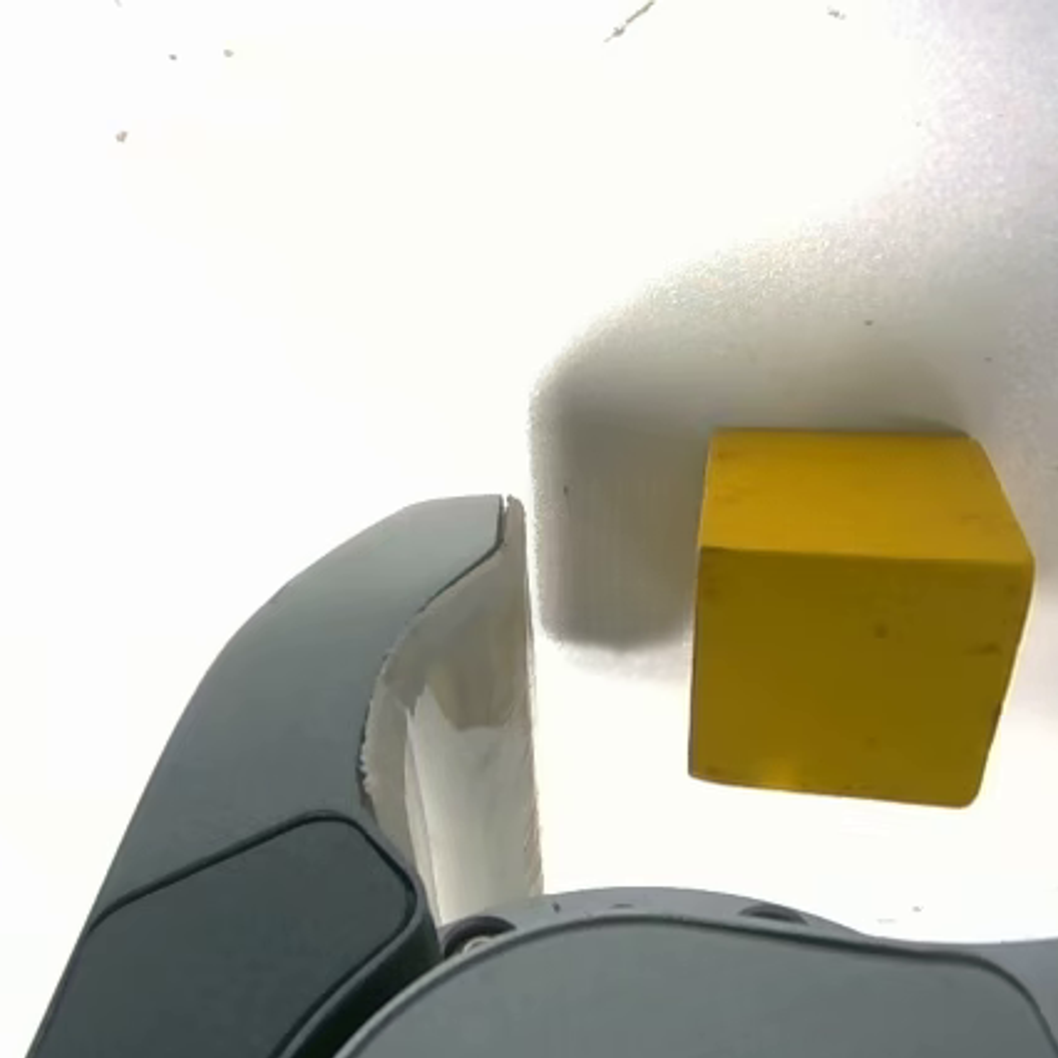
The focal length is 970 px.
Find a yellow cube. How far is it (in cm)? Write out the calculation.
Position in the image: (853, 614)
Endpoints: (695, 597), (1024, 627)
Apparent span = √((1024 − 695)² + (627 − 597)²) = 330 px
Real span ≈ 3.6 cm
Depth = focal length × real span / apparent span = 970 × 3.6 / 330 = 10.6 cm
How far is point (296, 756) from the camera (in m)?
0.08
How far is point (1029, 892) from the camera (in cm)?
18.4
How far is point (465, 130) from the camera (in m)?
0.13
